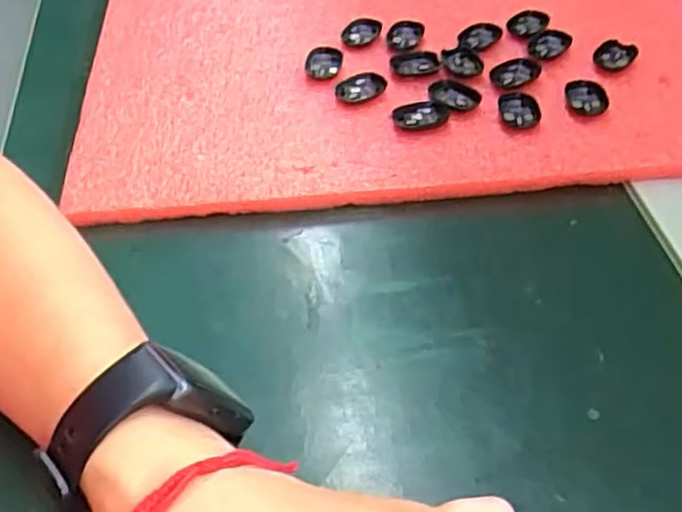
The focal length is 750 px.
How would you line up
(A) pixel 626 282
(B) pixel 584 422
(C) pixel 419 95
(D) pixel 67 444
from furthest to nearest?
(C) pixel 419 95, (A) pixel 626 282, (B) pixel 584 422, (D) pixel 67 444

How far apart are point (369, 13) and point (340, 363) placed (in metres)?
0.24

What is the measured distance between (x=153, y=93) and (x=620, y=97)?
24.4cm

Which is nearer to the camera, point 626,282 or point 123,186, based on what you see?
point 626,282

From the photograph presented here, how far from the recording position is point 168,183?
0.35 meters

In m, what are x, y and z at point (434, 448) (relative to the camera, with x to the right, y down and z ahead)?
(0.033, 0.068, 0.265)

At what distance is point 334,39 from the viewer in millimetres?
427

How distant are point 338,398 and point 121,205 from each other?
0.455 ft

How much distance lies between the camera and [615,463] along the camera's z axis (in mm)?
262

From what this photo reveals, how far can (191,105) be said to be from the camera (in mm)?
389

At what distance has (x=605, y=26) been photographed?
42.8 centimetres

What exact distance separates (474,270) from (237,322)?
0.336 ft

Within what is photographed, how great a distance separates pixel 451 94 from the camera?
15.19 inches

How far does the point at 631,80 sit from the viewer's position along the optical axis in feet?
1.31

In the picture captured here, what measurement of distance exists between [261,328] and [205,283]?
3.6cm

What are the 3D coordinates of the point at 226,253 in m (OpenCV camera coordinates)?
(-0.050, -0.001, 0.329)

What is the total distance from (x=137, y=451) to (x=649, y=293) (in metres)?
0.22

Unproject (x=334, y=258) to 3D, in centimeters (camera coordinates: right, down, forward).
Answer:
(-0.3, 0.1, 32.8)

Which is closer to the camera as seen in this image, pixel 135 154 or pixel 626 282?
pixel 626 282

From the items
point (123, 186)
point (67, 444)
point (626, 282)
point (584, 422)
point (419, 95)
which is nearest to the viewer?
point (67, 444)

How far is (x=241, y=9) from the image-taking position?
0.45 meters

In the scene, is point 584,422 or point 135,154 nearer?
point 584,422

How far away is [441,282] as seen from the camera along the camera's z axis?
1.039ft
